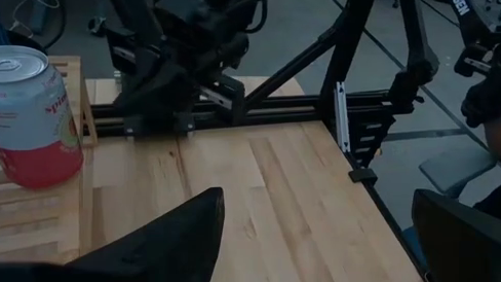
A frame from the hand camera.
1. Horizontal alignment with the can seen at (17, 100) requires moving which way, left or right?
left
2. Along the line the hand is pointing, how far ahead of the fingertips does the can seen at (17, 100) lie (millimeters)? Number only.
160
